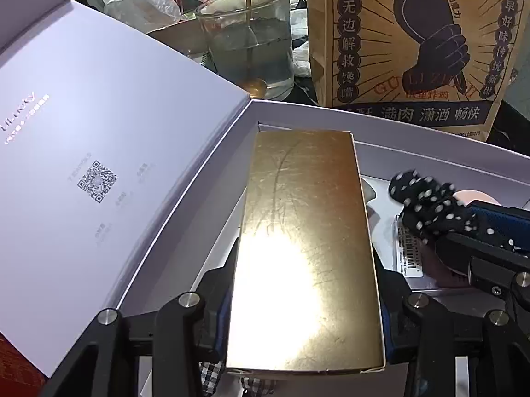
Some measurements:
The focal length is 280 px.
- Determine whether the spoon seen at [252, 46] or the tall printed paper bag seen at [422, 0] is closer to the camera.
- The tall printed paper bag
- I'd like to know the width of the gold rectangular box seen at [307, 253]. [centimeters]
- About 4.4 centimeters
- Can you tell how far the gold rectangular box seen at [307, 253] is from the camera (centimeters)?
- About 8.8 centimeters
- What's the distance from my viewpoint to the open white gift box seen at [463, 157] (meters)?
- About 0.163 meters
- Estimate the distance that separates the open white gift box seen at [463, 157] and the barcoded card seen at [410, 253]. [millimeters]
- About 72 millimeters
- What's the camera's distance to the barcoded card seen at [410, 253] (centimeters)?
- About 15.3 centimeters
